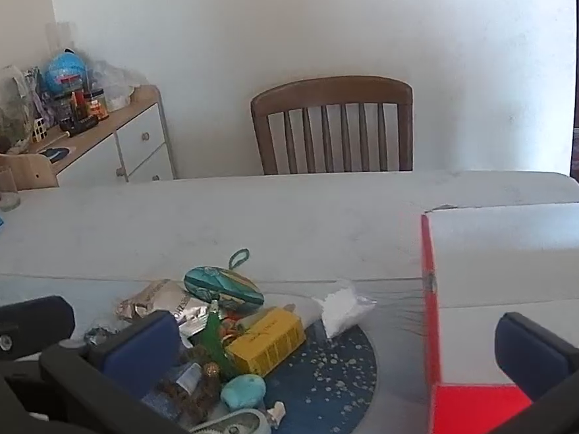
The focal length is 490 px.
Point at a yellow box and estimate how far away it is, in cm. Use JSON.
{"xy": [275, 336], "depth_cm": 42.4}
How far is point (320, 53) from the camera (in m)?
1.390
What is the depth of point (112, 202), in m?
0.807
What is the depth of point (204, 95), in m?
1.469
